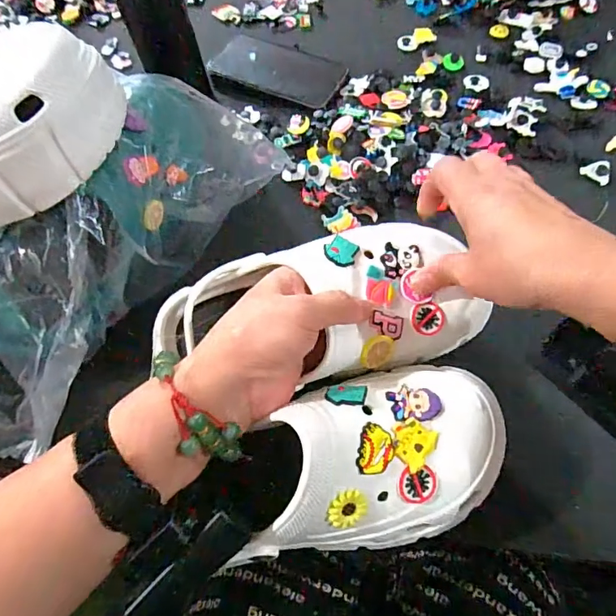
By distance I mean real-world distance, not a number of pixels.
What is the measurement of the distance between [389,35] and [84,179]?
44.2cm

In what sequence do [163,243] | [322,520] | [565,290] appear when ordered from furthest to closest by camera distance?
[163,243] > [322,520] > [565,290]

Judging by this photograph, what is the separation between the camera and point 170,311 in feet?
1.109

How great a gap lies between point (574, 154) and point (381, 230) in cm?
28.0

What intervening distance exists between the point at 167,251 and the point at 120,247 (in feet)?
0.151

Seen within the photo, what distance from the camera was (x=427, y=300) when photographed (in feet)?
1.059

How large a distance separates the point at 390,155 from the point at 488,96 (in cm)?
15.0

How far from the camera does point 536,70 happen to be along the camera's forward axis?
0.531 m

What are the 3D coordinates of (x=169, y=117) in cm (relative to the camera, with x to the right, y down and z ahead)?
(-11.4, -15.7, 38.4)

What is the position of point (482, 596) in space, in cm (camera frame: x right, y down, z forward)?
(17.2, 28.5, 46.6)

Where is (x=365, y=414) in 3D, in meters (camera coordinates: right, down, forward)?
(0.035, 0.064, 0.282)

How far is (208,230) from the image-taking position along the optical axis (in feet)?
1.353

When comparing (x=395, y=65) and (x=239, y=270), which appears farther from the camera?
(x=395, y=65)

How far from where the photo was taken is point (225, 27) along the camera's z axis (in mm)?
601

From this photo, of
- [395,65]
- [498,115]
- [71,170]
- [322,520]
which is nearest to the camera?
[322,520]

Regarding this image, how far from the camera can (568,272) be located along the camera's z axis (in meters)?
0.220

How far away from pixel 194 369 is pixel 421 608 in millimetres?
367

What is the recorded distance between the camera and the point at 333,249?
1.036 ft

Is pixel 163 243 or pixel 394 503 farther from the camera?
pixel 163 243

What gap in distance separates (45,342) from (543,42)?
0.616m

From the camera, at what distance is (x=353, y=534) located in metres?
0.280

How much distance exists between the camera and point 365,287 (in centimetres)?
31.4

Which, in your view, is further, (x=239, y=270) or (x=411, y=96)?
(x=411, y=96)
